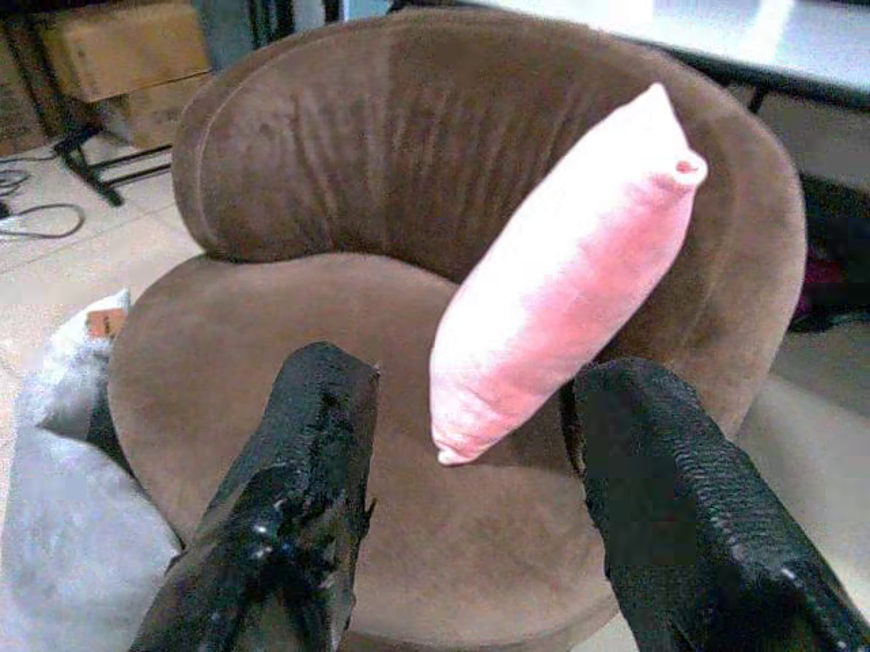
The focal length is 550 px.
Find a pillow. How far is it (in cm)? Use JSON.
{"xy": [585, 250], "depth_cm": 45.4}
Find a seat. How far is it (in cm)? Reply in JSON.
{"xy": [351, 166], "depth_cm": 85.4}
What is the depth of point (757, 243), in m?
0.526
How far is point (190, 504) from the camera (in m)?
0.566
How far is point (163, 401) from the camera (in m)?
0.652
